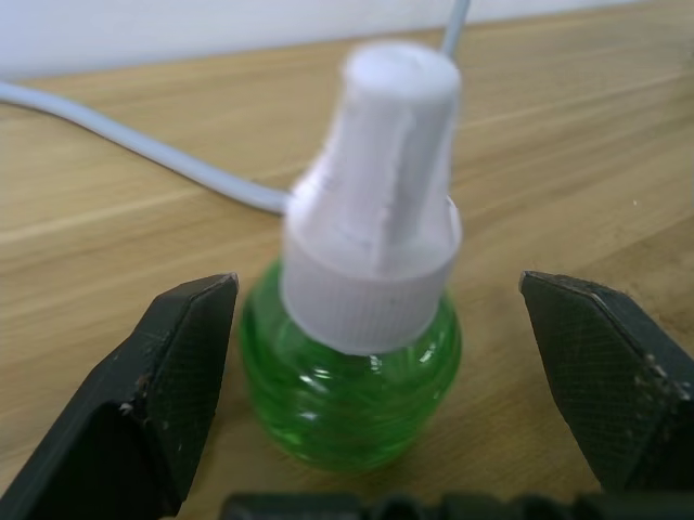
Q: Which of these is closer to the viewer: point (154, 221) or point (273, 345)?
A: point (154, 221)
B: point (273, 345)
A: B
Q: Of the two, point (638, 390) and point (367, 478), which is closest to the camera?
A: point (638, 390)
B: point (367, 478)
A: A
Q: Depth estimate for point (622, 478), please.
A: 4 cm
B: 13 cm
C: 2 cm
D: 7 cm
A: D
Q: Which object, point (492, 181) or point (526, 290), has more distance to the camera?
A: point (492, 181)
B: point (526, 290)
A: A
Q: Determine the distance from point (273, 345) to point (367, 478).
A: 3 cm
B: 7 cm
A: A
